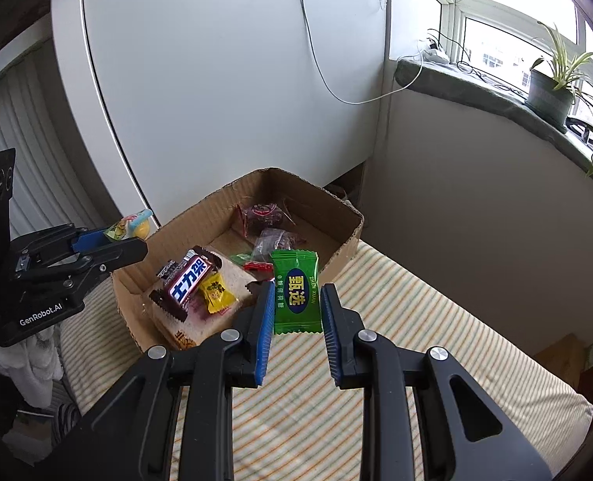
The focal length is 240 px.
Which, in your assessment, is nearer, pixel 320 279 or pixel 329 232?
pixel 320 279

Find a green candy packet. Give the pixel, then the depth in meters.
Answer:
[296, 292], 0.118 meters

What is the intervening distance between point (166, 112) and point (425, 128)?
58.1 cm

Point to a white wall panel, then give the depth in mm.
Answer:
[216,81], 264 mm

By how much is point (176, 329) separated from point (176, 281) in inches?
1.76

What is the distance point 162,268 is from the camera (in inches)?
9.13

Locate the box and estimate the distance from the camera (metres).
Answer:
(340,256), 0.232 metres

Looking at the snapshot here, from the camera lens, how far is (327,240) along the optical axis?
0.308 m

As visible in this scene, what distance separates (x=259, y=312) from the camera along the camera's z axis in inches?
3.56

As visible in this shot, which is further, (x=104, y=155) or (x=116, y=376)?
(x=104, y=155)

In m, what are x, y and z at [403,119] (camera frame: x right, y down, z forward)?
(0.291, -0.324, 0.541)

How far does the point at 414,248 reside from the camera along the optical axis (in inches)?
29.63

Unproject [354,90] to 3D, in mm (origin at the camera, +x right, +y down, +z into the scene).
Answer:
(137, -347, 466)

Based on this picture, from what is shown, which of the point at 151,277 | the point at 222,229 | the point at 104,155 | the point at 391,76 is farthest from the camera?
the point at 391,76

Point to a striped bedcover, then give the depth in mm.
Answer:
[430, 323], 229 mm

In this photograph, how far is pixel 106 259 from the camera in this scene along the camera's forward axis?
0.122 meters

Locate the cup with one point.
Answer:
(132, 224)

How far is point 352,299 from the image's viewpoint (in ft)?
0.845

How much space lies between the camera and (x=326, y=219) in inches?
11.72

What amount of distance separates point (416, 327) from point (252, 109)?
1.244ft

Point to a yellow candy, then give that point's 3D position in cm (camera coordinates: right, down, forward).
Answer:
(215, 294), at (-7.5, 5.1, 20.9)

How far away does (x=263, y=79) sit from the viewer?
1.021ft

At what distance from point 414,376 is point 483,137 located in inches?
23.23
